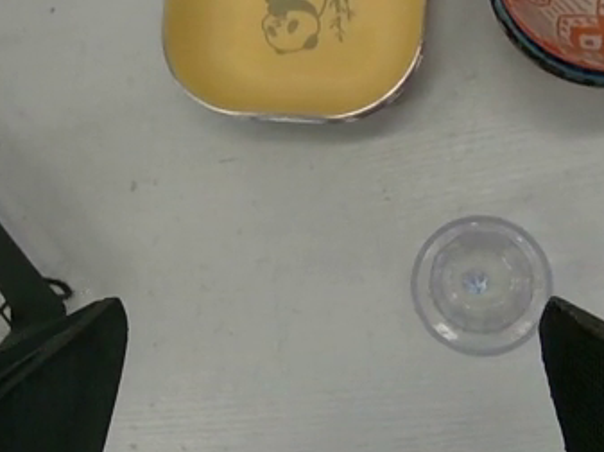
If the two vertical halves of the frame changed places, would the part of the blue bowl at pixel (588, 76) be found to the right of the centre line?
no

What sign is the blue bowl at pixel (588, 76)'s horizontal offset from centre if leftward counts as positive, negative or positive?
negative

